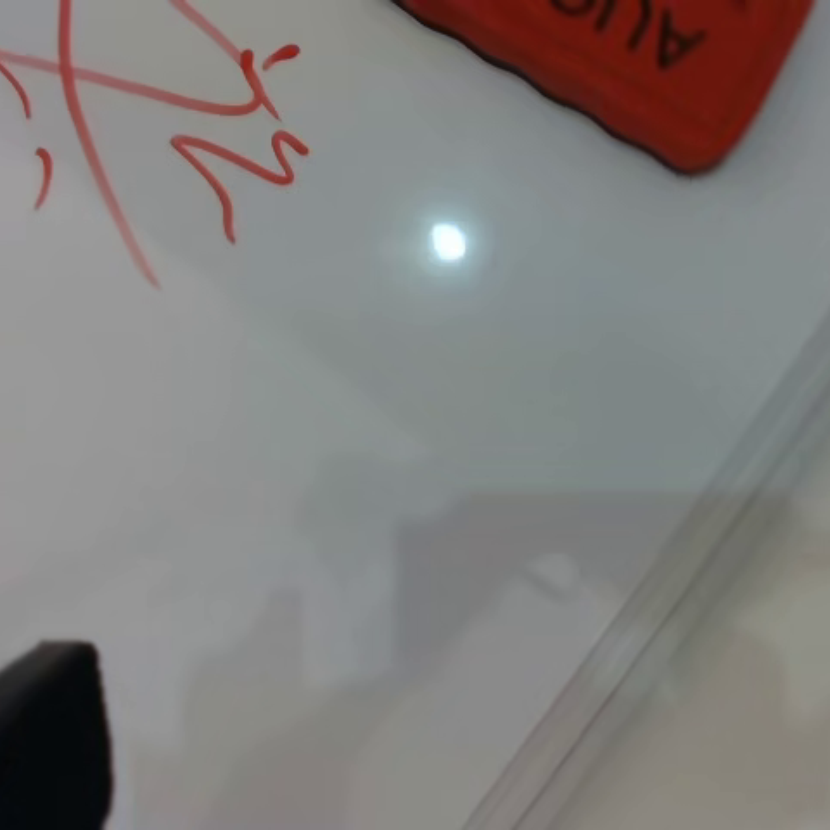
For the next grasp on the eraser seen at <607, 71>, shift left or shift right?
Right, I think.
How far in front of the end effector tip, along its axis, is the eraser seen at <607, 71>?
16.9 centimetres or so.
